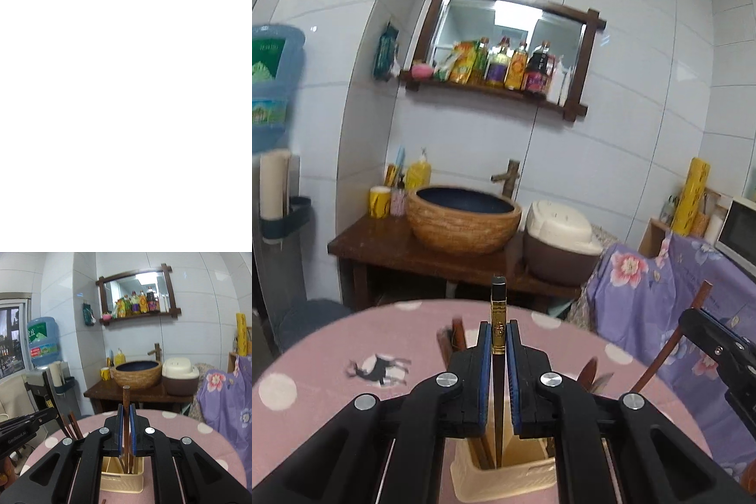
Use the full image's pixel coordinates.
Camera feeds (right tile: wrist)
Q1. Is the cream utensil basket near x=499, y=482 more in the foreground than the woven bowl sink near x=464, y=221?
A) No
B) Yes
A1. B

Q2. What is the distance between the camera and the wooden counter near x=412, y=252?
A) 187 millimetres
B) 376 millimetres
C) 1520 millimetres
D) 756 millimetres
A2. D

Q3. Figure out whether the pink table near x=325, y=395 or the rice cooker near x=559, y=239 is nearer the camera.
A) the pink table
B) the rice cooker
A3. A

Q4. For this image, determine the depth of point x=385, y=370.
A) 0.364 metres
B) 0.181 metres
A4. A

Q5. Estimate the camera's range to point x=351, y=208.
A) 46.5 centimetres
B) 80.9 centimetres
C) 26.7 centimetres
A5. B

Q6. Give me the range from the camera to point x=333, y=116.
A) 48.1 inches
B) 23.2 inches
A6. B

